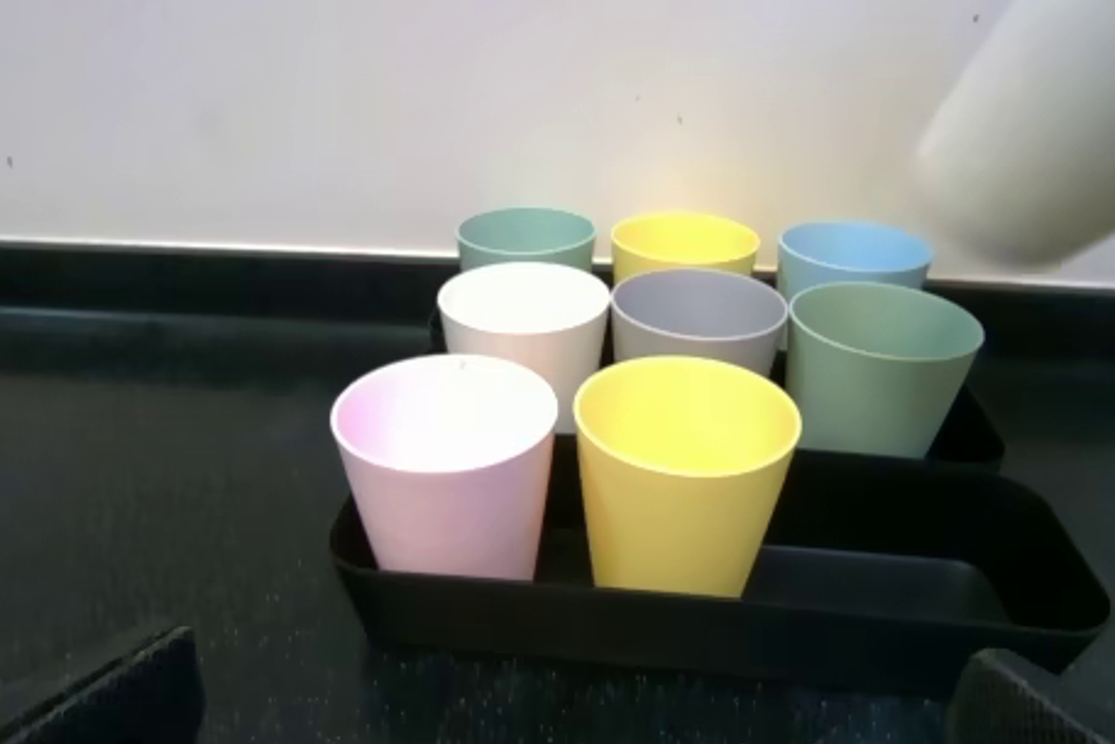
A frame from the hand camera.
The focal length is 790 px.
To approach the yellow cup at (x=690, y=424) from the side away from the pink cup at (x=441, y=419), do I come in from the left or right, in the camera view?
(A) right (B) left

(A) right

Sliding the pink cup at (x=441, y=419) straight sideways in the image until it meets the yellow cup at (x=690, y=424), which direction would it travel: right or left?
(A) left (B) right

(B) right

